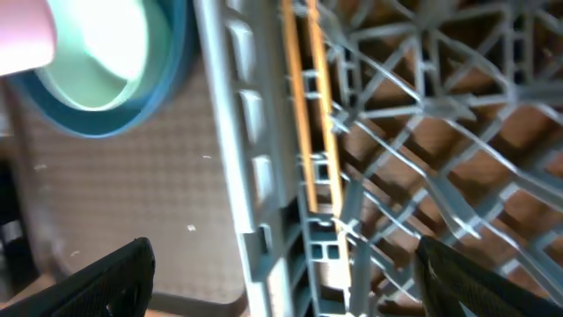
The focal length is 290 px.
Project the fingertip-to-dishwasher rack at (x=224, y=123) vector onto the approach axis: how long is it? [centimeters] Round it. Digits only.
7
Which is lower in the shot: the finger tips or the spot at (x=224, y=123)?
the finger tips
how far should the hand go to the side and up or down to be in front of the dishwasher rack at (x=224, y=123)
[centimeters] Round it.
left by 3, up by 3
